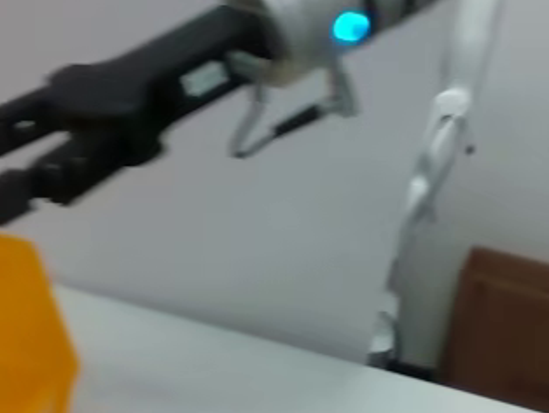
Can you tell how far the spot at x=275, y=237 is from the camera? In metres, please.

0.833

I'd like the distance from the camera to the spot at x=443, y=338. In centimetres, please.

303.7

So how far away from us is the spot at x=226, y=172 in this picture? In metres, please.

0.827

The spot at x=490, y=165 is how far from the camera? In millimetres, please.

2940

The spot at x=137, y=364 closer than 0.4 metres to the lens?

No.

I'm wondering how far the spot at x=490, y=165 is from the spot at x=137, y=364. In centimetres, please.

232.8

